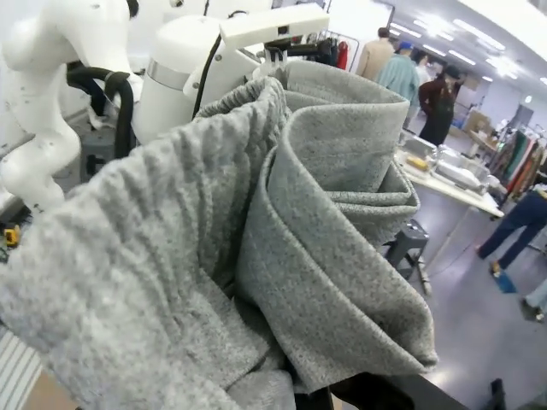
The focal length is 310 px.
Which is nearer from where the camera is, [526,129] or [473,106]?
[526,129]

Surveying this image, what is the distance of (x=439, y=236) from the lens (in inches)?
112.84

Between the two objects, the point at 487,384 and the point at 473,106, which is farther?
the point at 473,106

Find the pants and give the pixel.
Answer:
[257,240]

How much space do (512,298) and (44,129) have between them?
3455 millimetres

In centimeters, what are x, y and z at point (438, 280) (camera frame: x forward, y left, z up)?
(226.7, -136.0, -55.1)

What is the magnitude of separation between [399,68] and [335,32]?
1.029 metres

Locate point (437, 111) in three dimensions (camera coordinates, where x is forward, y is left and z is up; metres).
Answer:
(3.134, -1.904, 1.192)

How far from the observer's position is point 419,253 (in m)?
2.182

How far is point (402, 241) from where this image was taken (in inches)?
79.64

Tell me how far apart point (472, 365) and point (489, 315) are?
0.639 metres

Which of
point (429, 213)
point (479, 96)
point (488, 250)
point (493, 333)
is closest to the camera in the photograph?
point (493, 333)

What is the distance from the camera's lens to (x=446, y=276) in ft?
7.691

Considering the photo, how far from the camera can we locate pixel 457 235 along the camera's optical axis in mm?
2960

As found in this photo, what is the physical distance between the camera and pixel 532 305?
2131mm

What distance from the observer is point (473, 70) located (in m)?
4.726

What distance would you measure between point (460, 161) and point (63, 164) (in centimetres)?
196.5

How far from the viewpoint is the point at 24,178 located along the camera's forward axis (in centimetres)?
55.7
